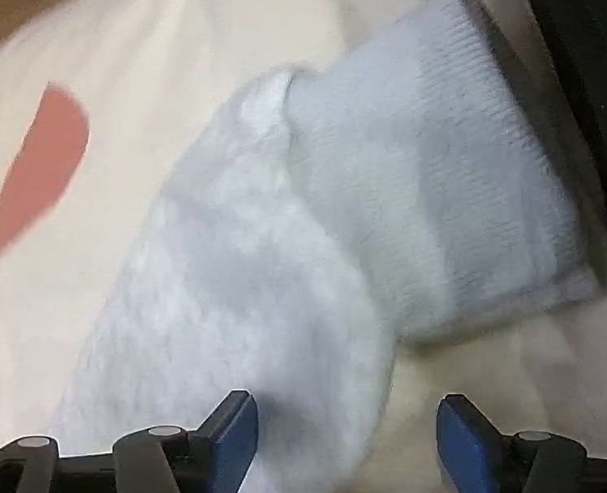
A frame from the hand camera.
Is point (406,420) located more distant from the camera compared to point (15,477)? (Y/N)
Y
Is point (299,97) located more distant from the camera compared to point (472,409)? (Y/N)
Y
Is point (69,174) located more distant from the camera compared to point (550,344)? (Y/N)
Y
